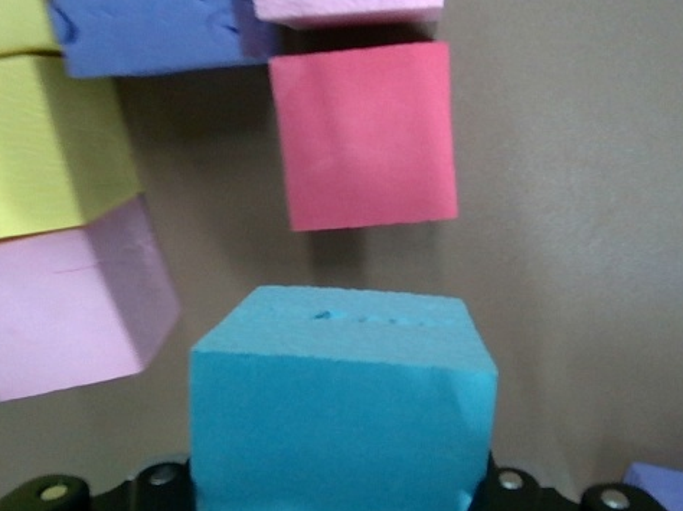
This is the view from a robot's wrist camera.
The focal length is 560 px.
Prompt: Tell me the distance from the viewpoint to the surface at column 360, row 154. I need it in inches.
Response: 7.4 inches or so.

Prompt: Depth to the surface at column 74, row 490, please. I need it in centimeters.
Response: It's about 10.7 centimeters away.

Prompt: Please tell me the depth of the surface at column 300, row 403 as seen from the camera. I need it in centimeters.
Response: 10.6 centimeters.

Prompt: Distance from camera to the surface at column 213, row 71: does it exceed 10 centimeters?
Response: yes

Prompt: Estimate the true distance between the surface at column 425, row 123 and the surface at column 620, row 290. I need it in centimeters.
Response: The distance is about 13.7 centimeters.

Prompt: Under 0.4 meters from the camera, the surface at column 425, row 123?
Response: yes

